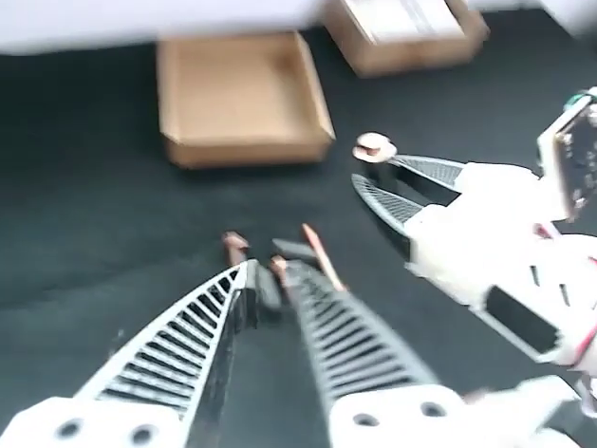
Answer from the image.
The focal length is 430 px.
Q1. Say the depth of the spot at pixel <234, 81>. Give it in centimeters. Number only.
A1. 47.4

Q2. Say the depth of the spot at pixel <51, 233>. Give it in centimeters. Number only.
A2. 35.7

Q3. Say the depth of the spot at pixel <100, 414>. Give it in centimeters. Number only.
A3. 7.3

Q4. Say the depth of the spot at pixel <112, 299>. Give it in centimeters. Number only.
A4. 34.2

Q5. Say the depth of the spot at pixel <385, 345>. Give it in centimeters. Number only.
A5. 9.2

